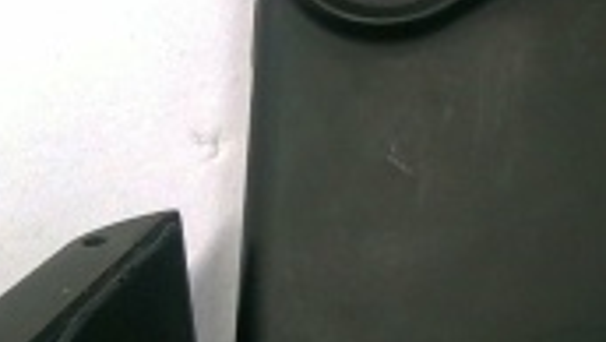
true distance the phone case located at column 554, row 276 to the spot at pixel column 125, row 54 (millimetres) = 72
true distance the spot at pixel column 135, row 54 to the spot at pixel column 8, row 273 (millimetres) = 35
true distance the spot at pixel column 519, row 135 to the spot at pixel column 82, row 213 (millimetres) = 61
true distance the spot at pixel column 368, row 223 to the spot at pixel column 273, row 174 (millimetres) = 18
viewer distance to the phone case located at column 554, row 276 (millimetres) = 78
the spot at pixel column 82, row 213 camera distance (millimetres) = 113
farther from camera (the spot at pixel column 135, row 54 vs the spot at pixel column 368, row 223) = spot at pixel column 135, row 54
